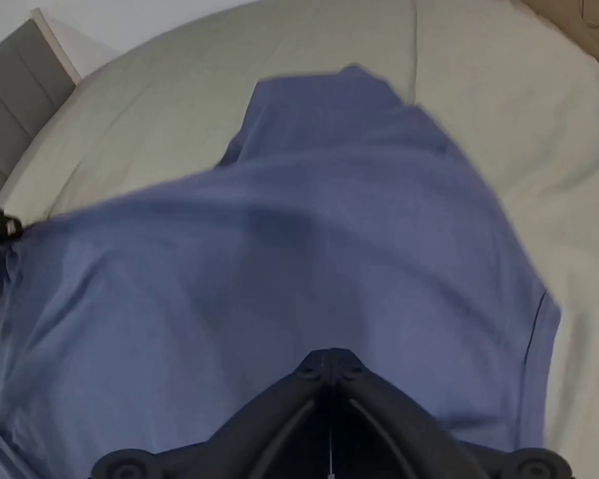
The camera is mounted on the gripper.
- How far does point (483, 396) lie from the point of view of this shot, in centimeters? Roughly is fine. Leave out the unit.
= 13
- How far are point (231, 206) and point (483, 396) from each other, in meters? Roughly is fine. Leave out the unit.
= 0.23
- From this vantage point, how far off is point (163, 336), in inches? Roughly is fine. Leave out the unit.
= 8
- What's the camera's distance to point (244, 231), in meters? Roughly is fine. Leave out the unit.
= 0.23
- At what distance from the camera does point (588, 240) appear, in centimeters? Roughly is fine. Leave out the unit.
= 15
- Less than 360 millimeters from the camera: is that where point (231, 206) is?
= yes
